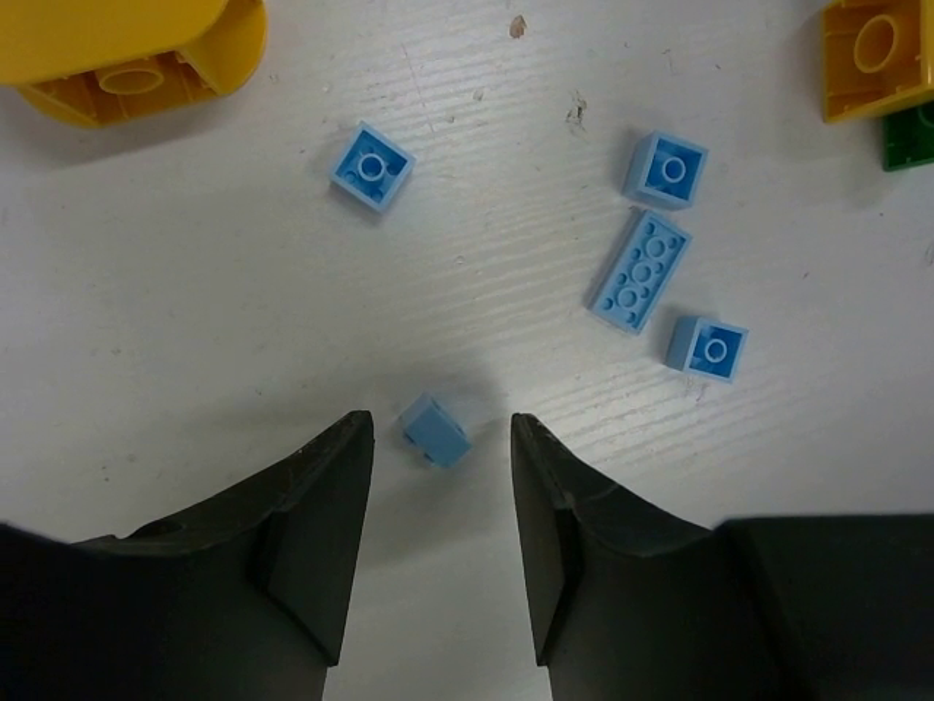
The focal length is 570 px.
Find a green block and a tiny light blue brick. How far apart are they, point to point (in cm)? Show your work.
Green block: pixel (907, 130), depth ≈ 16.1 cm
Tiny light blue brick: pixel (666, 167), depth ≈ 15.2 cm
Gap across the image ≈ 7.3 cm
Depth gap = 16.1 − 15.2 = 0.9 cm
Distance = √(gap across the image² + depth gap²) = √(7.3² + 0.9²) = 7.4 cm
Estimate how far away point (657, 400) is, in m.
0.170
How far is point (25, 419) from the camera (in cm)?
14.5
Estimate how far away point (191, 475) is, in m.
0.153
